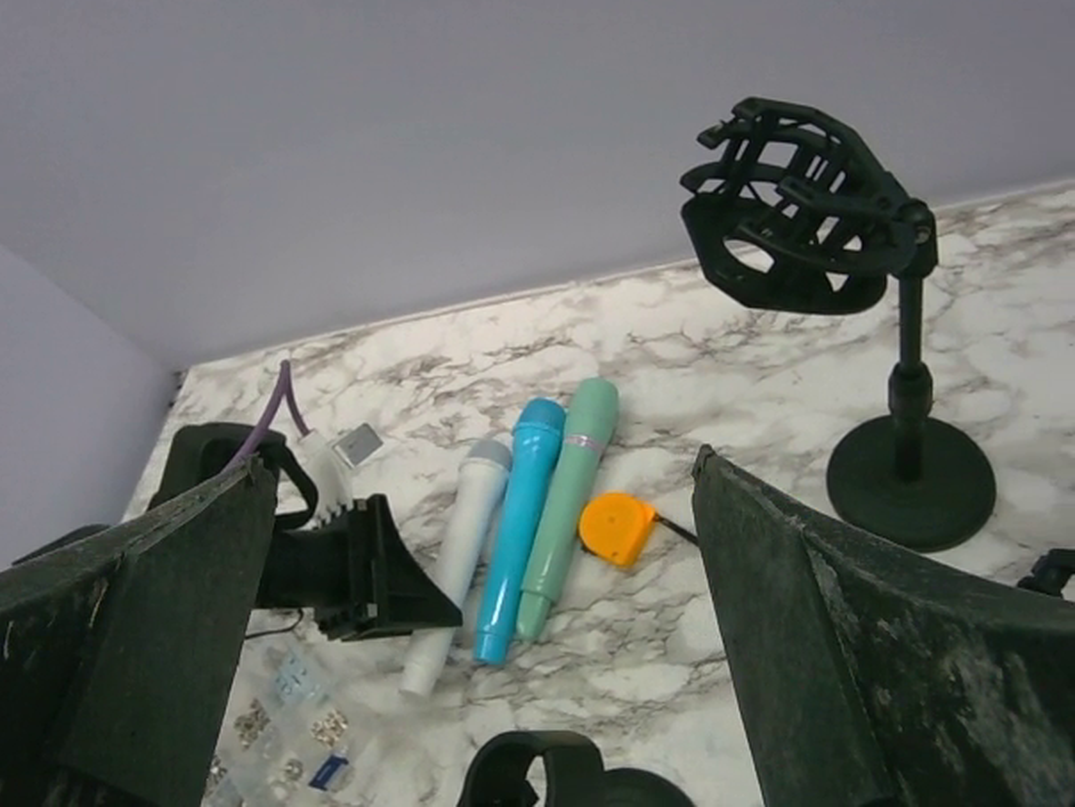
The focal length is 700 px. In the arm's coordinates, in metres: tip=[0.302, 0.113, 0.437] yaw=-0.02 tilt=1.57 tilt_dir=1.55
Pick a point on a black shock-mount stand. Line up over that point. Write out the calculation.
Black shock-mount stand: pixel (810, 202)
Going straight down, the gripper lands at: (758, 799)
Offset right in the picture ≈ 0.101 m
Offset up in the picture ≈ 0.146 m
Picture right, in the arm's axes = (cos(yaw), sin(yaw)) = (cos(-0.02), sin(-0.02)) = (1.000, -0.020)
Picture up, in the arm's axes = (-sin(yaw), cos(yaw)) = (0.020, 1.000)
Move = offset right × picture right + offset up × picture up = 0.101 × (1.000, -0.020) + 0.146 × (0.020, 1.000) = (0.104, 0.144) m
New position = tip + move = (0.302, 0.113) + (0.104, 0.144) = (0.406, 0.257) m
Length of the move = √(0.104² + 0.144²) = 0.178 m
Lined up before the move (within 0.02 m)? 0.178 ≥ 0.02, so no
